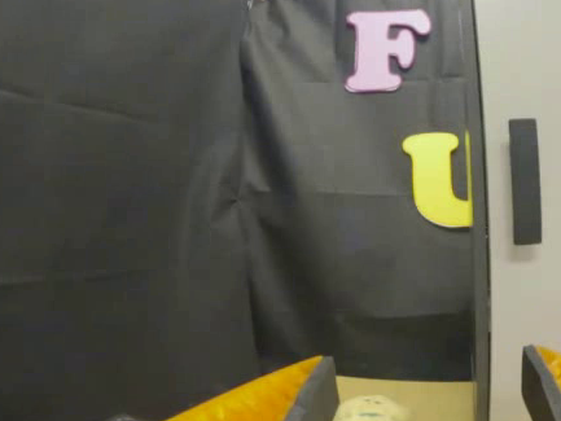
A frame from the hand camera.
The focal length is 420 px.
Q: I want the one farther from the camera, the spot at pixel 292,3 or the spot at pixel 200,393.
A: The spot at pixel 292,3.
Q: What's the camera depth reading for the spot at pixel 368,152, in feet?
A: 4 feet.
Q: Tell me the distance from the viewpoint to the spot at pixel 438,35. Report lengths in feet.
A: 4 feet.
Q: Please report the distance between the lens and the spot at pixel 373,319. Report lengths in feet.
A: 4 feet.
